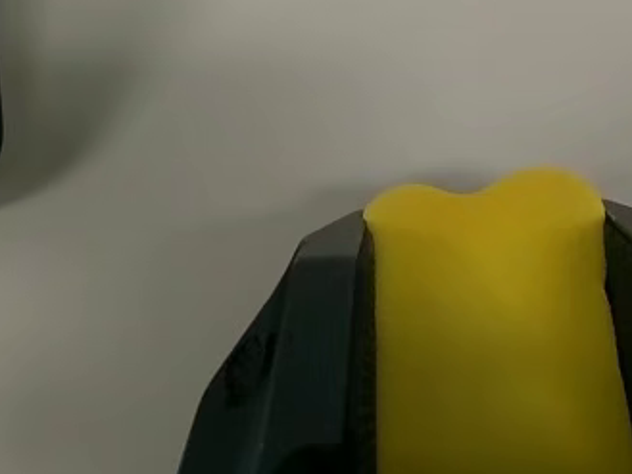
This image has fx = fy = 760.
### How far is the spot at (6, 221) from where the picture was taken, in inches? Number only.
4.1

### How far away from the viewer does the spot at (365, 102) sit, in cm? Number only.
10.8

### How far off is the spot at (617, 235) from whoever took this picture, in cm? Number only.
8.1

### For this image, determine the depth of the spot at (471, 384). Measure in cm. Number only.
8.1

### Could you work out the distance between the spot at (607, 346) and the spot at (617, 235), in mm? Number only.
12

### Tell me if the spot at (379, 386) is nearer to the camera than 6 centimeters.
no

